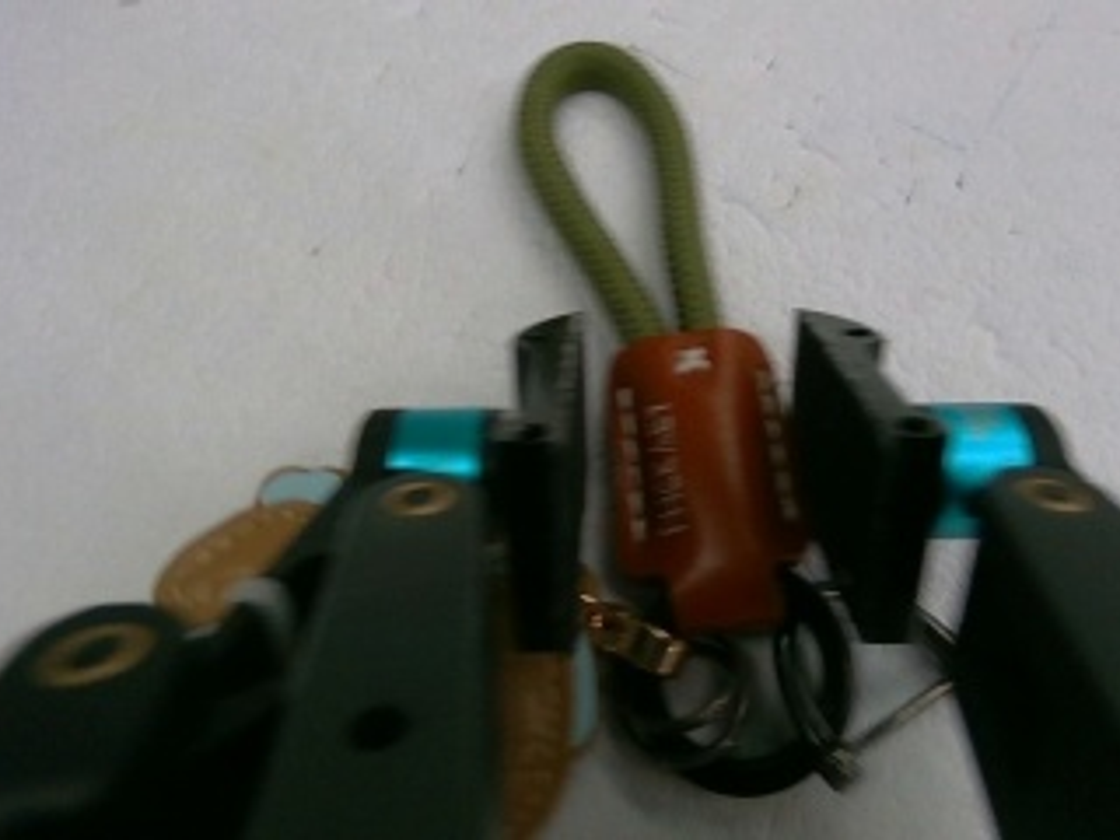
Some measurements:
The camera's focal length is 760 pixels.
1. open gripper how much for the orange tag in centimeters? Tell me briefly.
About 2 centimetres, judging by the image.
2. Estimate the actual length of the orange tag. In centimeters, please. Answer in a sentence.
I'd guess 4 centimetres.
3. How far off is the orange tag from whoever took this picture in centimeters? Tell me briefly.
9 centimetres from the camera.
